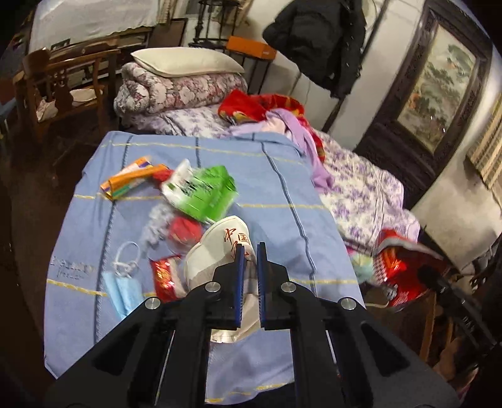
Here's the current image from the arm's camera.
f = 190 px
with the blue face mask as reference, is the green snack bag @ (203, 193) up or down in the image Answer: up
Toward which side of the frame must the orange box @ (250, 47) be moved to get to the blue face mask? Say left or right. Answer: left
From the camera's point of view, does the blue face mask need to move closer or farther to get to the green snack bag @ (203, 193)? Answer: farther
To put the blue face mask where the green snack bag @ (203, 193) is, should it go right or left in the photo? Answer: right
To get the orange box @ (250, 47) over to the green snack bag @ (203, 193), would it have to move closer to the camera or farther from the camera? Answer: closer
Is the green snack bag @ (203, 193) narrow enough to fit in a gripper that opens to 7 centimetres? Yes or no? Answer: no
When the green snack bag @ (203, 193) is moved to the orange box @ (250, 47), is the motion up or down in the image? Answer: up
